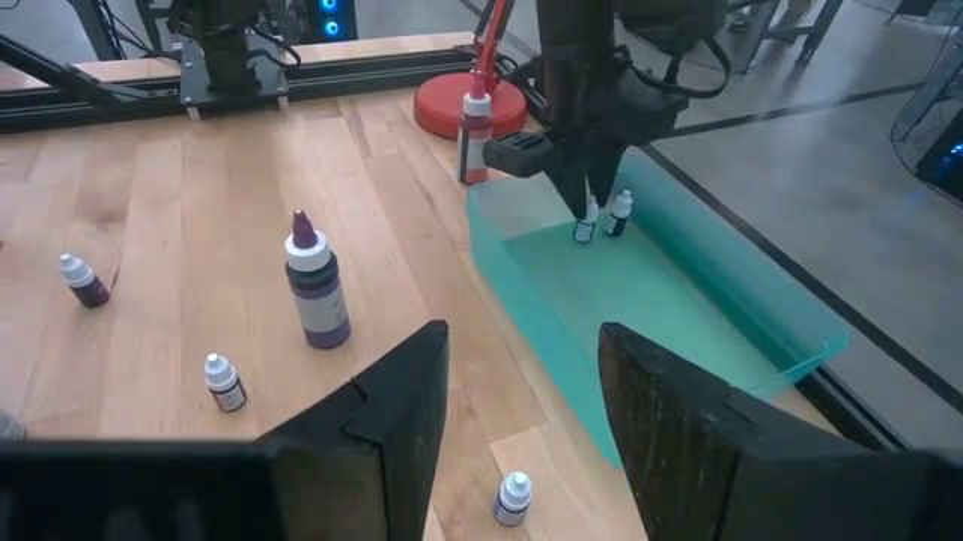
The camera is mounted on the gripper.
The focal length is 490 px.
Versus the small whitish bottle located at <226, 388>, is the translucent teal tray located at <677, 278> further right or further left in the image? right
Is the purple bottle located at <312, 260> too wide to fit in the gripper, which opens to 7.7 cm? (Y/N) N
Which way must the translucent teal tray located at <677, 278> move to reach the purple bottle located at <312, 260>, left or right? left
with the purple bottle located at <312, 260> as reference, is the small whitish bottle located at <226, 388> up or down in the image down
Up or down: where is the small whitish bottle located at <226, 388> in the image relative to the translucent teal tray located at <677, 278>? down
